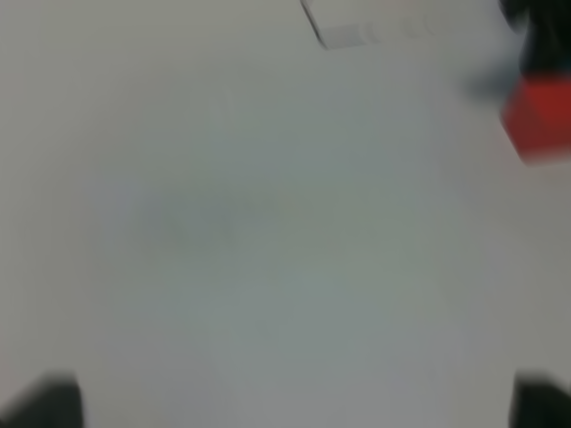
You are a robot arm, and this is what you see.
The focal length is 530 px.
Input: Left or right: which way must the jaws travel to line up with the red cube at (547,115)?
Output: Right.
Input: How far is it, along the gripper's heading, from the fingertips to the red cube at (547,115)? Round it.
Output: 12 inches.
